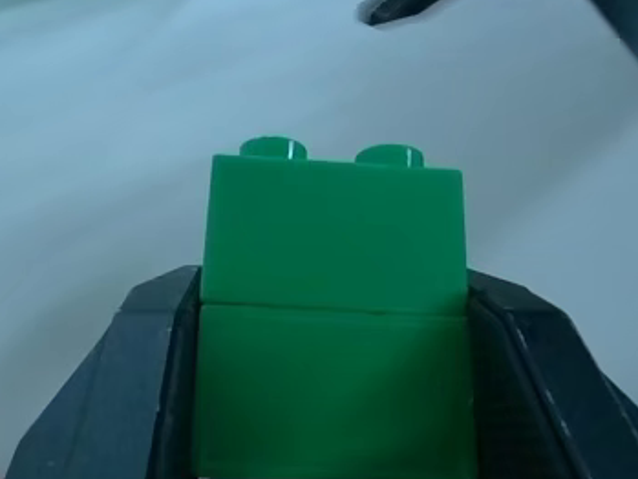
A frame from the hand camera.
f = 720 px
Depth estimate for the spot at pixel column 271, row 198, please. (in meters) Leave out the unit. 0.095
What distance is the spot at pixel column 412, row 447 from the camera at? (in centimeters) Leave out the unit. 8.5
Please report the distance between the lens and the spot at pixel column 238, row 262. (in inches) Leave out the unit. 3.6
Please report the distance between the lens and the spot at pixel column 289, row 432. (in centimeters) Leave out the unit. 8.5
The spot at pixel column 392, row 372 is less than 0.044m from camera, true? No
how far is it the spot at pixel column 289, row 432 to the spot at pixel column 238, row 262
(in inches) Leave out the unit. 0.9
